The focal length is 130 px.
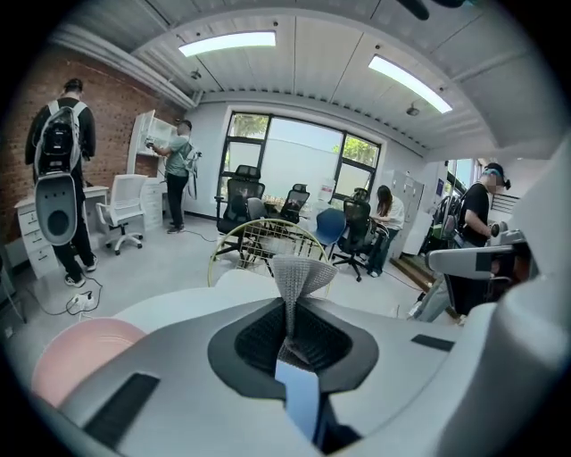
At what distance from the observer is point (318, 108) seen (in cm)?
205.9

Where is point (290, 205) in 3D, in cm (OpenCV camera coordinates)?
(5.1, -47.3, 252.3)

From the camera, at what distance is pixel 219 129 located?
227.6 centimetres

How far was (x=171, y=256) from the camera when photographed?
127.5 centimetres

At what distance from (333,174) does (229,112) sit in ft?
8.870

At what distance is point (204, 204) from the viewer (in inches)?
106.84

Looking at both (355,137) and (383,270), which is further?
(355,137)

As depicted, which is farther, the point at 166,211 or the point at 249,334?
the point at 166,211

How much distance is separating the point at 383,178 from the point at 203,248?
3.524m

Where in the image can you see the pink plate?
(77, 353)

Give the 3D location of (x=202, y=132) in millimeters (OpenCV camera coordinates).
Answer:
(-1862, -2139, 2259)

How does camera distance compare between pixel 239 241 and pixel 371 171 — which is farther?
pixel 371 171

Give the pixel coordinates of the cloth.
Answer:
[299, 275]

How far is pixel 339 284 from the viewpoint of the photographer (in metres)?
1.514

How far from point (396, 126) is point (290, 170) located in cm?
252.7

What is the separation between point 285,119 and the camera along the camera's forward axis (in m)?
2.434

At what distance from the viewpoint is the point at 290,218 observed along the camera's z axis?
2.365 metres

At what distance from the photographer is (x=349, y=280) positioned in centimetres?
160.9

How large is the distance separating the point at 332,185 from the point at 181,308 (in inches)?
101.27
